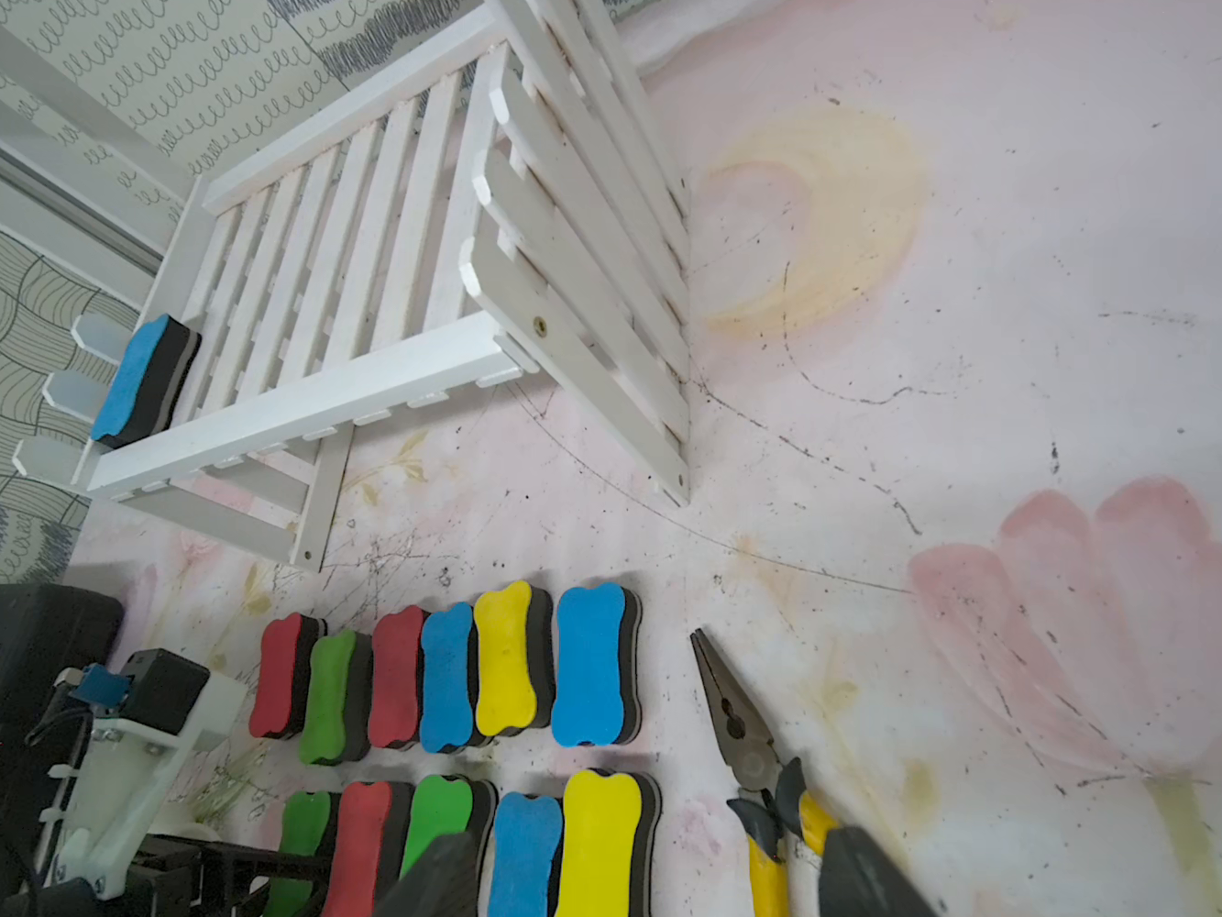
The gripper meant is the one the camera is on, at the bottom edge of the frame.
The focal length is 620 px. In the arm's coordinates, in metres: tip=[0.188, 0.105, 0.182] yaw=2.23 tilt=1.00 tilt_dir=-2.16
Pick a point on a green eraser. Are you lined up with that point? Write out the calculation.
Green eraser: at (296, 899)
Spot straight below the gripper: (846, 850)
Offset right in the image: about -0.278 m
Offset up in the image: about -0.024 m
Image right, in the arm's axes = (cos(yaw), sin(yaw)) = (cos(2.23), sin(2.23)) = (-0.612, 0.790)
Image up, in the arm's axes = (-sin(yaw), cos(yaw)) = (-0.790, -0.612)
Move = offset right * image right + offset up * image up = -0.278 * (-0.612, 0.790) + (-0.024) * (-0.790, -0.612) = (0.189, -0.205) m
Target = tip + move = (0.188, 0.105) + (0.189, -0.205) = (0.377, -0.100) m
Distance to move = sqrt(0.189^2 + (-0.205)^2) = 0.279 m
Lined up (within 0.02 m)? 0.279 >= 0.02, so no
